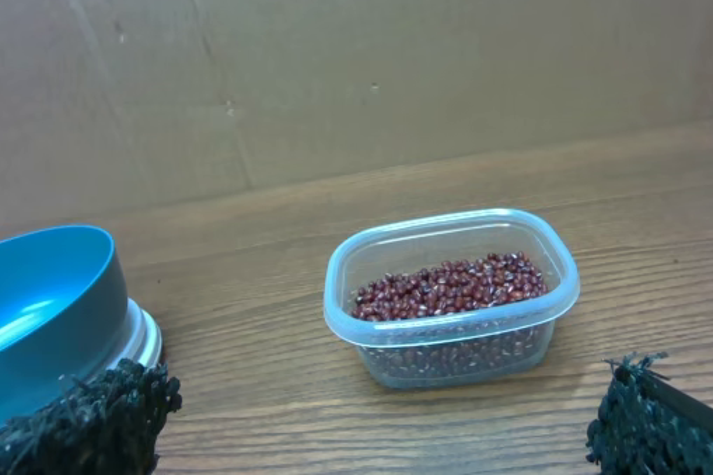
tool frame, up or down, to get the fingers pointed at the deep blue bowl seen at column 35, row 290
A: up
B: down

B

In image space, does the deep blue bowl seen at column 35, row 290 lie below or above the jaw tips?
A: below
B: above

B

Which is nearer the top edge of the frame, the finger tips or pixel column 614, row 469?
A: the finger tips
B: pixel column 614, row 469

A

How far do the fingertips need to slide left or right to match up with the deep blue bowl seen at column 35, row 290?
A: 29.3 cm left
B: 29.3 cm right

A

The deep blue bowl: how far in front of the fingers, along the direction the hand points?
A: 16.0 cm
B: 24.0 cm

B

